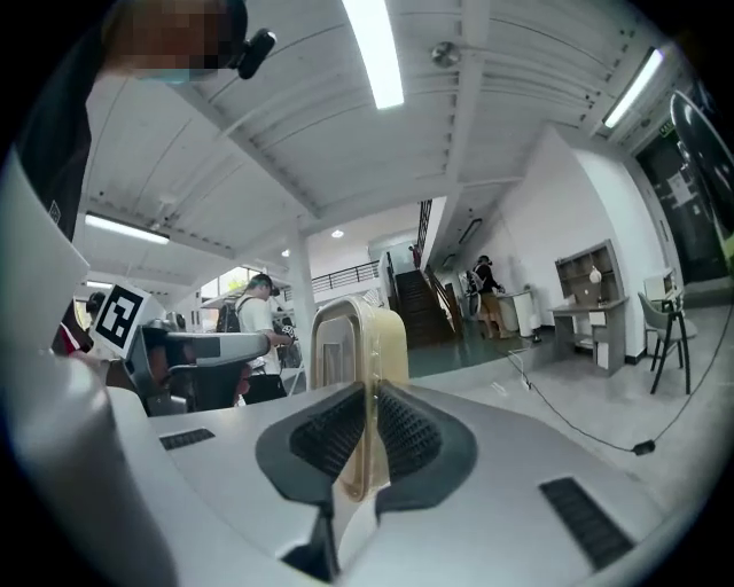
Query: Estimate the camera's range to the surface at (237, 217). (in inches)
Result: 90.1
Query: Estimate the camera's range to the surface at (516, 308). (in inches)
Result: 101.7
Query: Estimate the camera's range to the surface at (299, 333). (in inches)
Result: 103.7
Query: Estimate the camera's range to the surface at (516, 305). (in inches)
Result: 100.9
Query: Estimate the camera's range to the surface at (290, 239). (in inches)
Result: 108.8
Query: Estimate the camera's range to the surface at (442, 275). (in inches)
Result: 310.4
